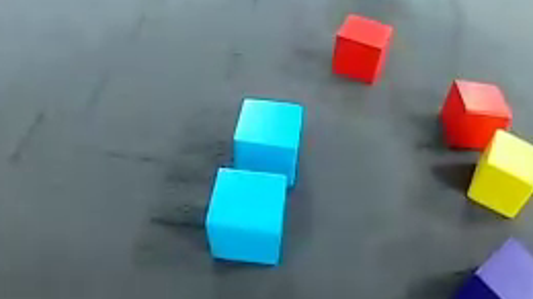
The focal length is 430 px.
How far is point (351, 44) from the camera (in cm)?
26.2
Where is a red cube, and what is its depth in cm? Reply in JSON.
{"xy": [474, 111], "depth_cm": 23.1}
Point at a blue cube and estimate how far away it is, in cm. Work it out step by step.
Position in the image: (247, 207)
Opposite edges: (241, 260), (249, 172)
Size in the image = sqrt((249 - 241)^2 + (260 - 172)^2) = 88 px
Physical size: about 3.8 cm
Distance from the camera = focal length * physical size / size in the image = 430 * 3.8 / 88 = 18.6 cm
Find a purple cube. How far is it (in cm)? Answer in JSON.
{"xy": [501, 293], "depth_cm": 16.2}
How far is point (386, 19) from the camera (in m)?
0.34
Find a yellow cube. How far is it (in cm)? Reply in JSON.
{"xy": [507, 177], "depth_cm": 20.7}
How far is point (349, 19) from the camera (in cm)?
27.3
